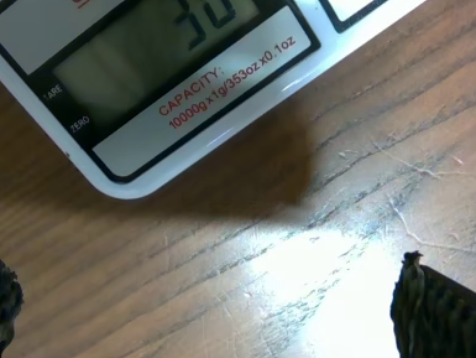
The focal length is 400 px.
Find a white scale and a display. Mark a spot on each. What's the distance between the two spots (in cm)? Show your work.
White scale: at (150, 27), depth ≈ 10.2 cm
Display: at (199, 8), depth ≈ 10.1 cm
Offset across the image ≈ 1.3 cm
Depth offset = 10.2 - 10.1 = 0.1 cm
Straight-line distance = √(offset across the image² + depth offset²) = √(1.3² + 0.1²) = 1.3 cm
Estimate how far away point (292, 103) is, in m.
0.124
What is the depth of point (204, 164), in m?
0.128
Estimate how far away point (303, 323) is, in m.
0.139
